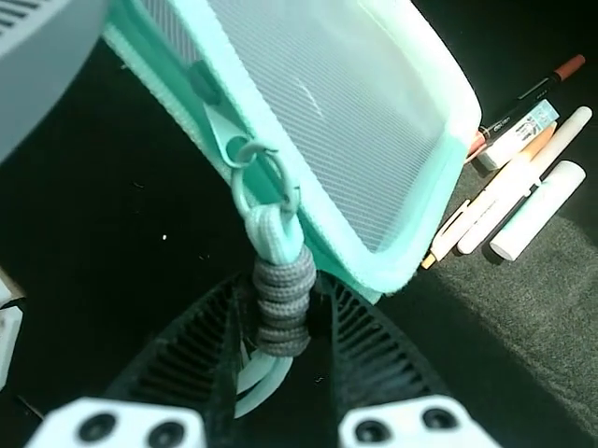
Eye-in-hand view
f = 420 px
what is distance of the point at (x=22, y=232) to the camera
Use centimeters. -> approximately 27.6 centimeters
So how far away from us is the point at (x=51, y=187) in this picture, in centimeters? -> approximately 27.8 centimeters
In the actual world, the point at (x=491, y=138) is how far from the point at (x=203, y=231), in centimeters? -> approximately 21.9 centimeters
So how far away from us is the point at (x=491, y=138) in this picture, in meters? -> approximately 0.309 meters
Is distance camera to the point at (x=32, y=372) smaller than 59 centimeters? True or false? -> true
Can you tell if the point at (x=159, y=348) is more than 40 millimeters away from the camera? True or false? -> true
